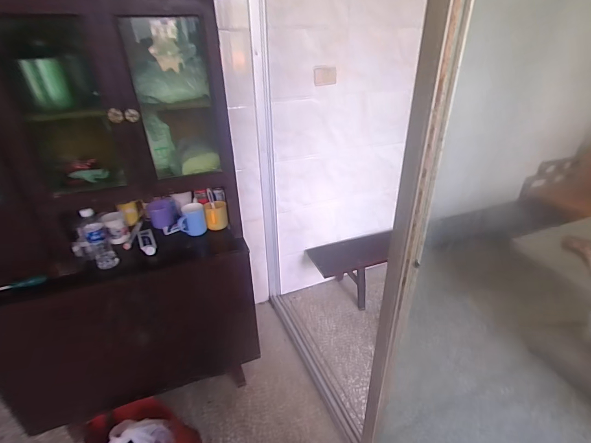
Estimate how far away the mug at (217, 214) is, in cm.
132.6
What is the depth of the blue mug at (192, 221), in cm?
125.5
